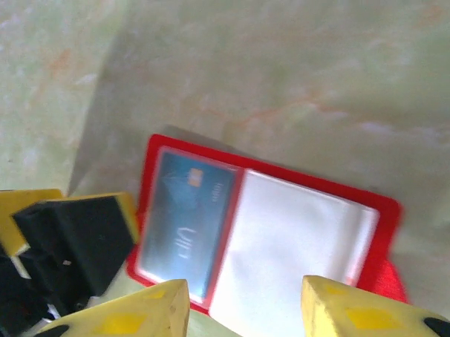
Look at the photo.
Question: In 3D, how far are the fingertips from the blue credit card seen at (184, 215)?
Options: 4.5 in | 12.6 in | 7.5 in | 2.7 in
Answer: 4.5 in

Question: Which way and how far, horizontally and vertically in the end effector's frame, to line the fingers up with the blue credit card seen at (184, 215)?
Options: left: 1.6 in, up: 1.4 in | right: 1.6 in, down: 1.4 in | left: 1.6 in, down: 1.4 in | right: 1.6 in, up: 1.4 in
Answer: left: 1.6 in, down: 1.4 in

